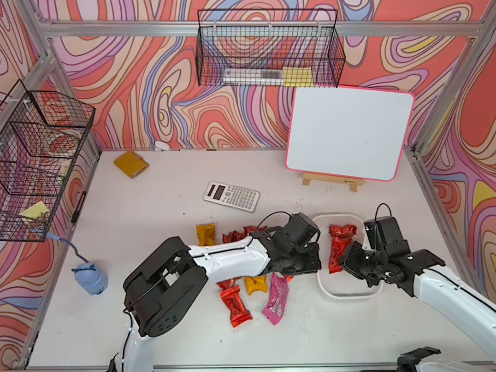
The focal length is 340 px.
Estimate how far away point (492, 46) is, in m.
0.904
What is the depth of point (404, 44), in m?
0.975
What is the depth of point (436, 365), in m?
0.611
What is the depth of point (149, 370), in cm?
63.8
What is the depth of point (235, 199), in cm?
106.9
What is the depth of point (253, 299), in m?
0.875
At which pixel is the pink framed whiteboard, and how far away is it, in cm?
(353, 132), 104.2 cm
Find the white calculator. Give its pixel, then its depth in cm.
(226, 195), 108.2 cm
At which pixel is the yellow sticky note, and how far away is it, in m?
(39, 209), 0.727 m
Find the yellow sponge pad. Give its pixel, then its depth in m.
(130, 162), 1.181 m
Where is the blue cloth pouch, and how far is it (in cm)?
(92, 279), 84.2 cm
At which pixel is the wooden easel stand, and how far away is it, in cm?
(355, 184), 107.6 cm
